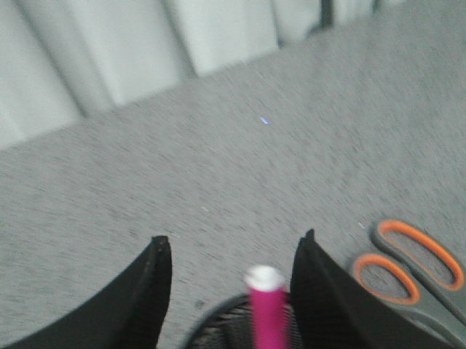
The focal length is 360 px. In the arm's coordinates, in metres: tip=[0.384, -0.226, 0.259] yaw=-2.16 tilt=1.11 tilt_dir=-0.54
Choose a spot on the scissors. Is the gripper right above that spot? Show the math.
Scissors: pixel (434, 302)
Going straight down, the gripper lands at: (241, 333)
Offset right in the picture ≈ 0.124 m
Offset up in the picture ≈ 0.041 m
Picture right, in the arm's axes = (cos(yaw), sin(yaw)) = (cos(-2.16), sin(-2.16)) = (-0.556, -0.831)
Picture up, in the arm's axes = (-sin(yaw), cos(yaw)) = (0.831, -0.556)
Move = offset right · picture right + offset up · picture up = 0.124 · (-0.556, -0.831) + 0.041 · (0.831, -0.556) = (-0.035, -0.126) m
New position = tip + move = (0.384, -0.226) + (-0.035, -0.126) = (0.349, -0.352) m
Length of the move = √((-0.035)² + (-0.126)²) = 0.131 m
Lined up (within 0.02 m)? 0.131 ≥ 0.02, so no
